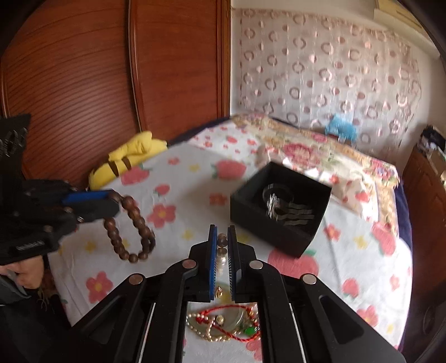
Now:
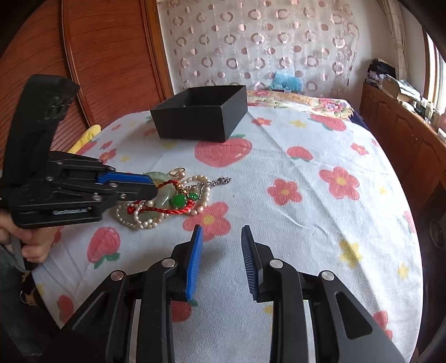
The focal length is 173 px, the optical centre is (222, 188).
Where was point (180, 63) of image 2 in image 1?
[243, 77]
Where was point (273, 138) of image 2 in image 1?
[337, 264]
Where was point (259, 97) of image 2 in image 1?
[316, 142]
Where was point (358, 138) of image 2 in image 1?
[399, 265]
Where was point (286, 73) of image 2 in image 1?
[345, 118]
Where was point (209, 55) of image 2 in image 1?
[274, 78]
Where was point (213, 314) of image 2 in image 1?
out of view
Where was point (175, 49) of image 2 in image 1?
[241, 61]
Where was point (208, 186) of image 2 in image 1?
hidden
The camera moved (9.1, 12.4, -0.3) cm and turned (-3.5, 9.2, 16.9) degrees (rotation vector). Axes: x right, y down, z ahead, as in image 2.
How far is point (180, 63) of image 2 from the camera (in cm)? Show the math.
In image 1: (243, 77)
Lens distortion: too large to triangulate
Depth ≈ 177.4 cm
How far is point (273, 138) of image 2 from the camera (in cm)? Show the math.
In image 1: (337, 264)
Lens distortion: too large to triangulate
Depth ≈ 23.6 cm
